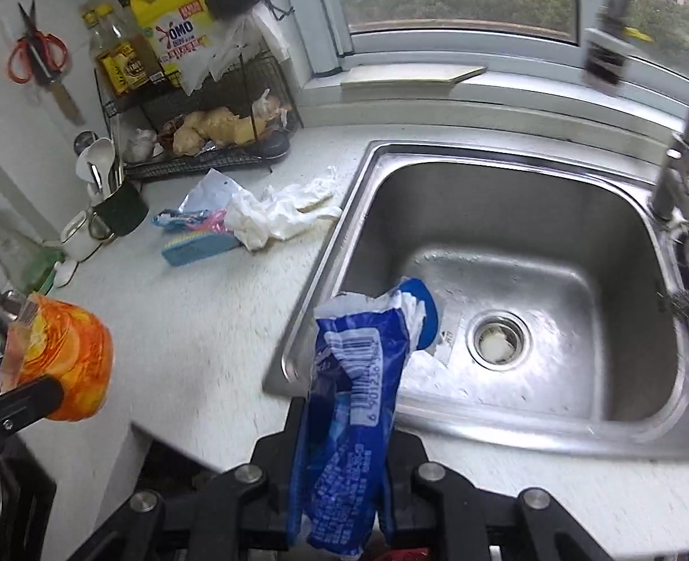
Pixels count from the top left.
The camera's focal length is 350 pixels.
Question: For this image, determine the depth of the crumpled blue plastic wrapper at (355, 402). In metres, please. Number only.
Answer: 0.084

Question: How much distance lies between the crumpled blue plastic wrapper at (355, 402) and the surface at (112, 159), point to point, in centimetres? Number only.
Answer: 63.8

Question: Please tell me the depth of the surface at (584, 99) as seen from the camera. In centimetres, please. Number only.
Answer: 40.5

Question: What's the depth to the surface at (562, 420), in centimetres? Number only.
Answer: 23.3

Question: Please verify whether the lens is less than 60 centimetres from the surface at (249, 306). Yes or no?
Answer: Yes.

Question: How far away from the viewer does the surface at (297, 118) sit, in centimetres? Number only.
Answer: 59.9

